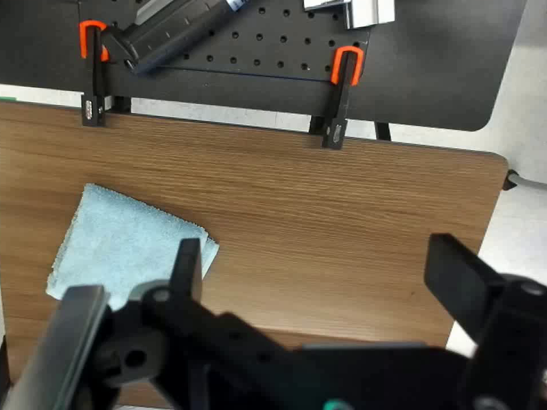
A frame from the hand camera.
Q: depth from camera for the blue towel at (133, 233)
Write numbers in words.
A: Fifty-one centimetres
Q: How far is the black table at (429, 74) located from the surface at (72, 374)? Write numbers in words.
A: Forty-seven centimetres
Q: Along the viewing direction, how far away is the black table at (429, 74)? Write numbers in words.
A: Forty-six centimetres
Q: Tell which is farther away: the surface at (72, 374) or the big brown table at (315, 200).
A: The big brown table at (315, 200)
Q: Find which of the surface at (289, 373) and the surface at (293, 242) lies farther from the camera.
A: The surface at (293, 242)
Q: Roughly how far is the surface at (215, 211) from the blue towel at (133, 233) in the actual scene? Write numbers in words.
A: Eleven centimetres
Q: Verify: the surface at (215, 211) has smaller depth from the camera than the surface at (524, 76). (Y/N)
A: Y
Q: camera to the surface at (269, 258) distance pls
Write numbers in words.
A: Fifty-four centimetres
